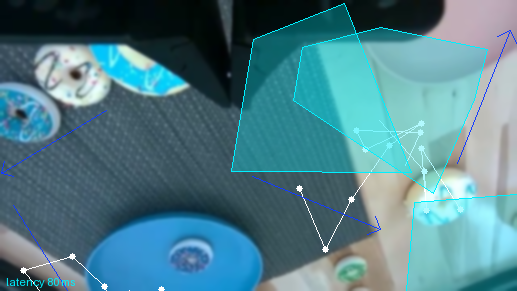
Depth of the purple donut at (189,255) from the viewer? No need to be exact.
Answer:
~31 centimeters
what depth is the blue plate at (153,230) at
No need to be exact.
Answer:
~30 centimeters
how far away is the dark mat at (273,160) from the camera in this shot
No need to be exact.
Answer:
~28 centimeters
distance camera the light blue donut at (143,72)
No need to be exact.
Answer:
~20 centimeters
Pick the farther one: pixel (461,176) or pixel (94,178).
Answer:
pixel (461,176)
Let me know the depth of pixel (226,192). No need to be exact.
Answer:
~30 centimeters
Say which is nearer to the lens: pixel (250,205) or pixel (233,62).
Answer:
pixel (233,62)
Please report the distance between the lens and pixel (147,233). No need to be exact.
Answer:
~30 centimeters
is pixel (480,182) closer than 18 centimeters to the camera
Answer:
no
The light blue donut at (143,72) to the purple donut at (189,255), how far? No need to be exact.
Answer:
~22 centimeters
